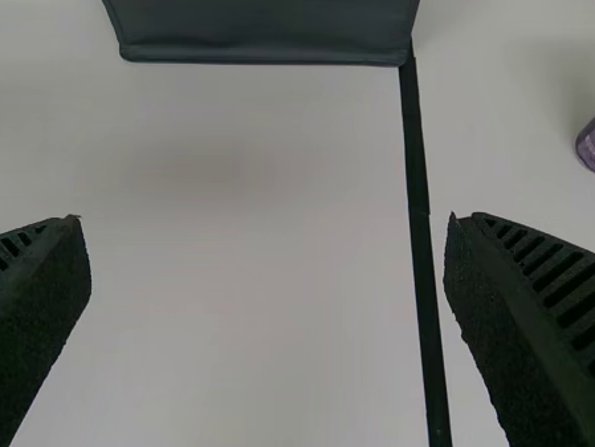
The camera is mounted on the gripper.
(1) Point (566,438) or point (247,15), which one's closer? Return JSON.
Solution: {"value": "point (566,438)"}
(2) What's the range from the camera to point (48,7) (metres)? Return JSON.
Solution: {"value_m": 0.561}
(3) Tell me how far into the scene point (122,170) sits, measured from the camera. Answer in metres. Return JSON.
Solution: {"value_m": 0.486}
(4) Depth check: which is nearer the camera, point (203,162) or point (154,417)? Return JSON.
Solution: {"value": "point (154,417)"}
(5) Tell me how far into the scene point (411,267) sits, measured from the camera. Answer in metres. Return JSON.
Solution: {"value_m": 0.453}
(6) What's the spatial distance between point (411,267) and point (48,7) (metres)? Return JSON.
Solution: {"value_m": 0.477}
